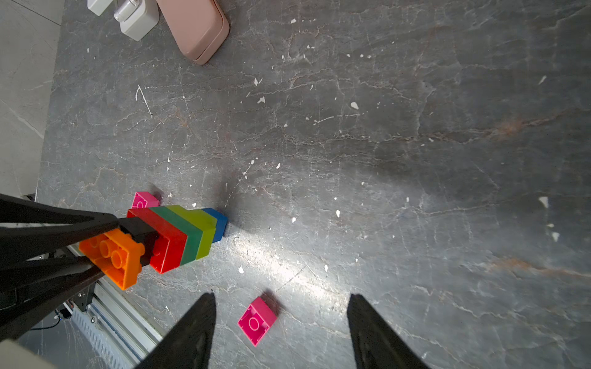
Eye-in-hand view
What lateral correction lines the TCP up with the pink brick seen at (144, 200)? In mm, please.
left by 211 millimetres
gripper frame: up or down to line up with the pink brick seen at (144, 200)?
down
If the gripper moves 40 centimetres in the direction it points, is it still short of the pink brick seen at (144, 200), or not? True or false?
false
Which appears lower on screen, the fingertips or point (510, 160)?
the fingertips
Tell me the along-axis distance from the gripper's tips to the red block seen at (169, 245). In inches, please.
~3.0 inches
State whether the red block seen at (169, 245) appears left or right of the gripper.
left
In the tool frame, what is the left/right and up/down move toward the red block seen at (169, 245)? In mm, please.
left by 102 millimetres, then down by 36 millimetres
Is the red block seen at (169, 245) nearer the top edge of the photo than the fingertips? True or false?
true
